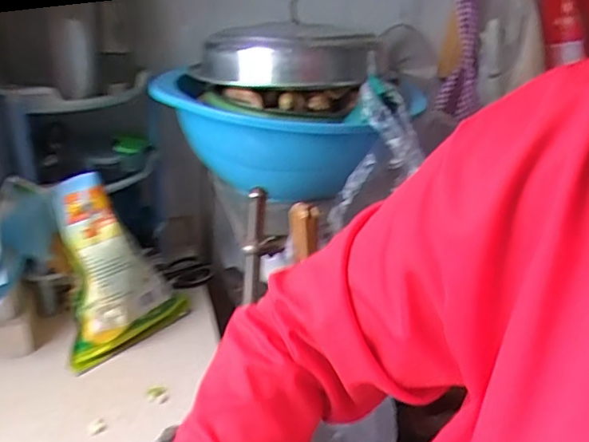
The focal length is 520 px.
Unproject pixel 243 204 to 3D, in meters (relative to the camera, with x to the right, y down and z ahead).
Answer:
(-0.062, -0.020, 0.643)

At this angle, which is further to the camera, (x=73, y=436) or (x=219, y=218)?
(x=219, y=218)

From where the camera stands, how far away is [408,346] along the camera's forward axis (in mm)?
278

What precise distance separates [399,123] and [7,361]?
59.2 cm

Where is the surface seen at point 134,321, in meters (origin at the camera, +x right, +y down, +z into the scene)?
(-0.218, 0.136, 0.710)

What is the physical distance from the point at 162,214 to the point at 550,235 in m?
0.863

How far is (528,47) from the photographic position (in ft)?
3.223

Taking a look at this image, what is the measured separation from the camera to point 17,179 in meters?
0.680

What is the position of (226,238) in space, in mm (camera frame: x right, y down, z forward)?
(-116, 29, 889)

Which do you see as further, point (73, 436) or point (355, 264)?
point (73, 436)

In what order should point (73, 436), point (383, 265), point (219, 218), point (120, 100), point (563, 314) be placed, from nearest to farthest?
point (563, 314) < point (383, 265) < point (73, 436) < point (120, 100) < point (219, 218)

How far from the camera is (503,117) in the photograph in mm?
240

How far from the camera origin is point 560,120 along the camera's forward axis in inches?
8.31

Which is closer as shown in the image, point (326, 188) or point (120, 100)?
point (326, 188)

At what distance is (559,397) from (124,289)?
0.608 m

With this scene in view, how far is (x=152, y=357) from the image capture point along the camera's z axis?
0.719 m

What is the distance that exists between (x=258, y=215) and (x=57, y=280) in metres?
0.369

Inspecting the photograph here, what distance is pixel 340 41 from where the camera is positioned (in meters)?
0.677

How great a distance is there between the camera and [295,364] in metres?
0.323

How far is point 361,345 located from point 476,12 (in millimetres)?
853

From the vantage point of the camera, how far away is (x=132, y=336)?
0.724m

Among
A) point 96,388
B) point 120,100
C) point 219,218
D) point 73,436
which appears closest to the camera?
point 73,436

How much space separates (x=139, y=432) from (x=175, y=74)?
0.481 meters
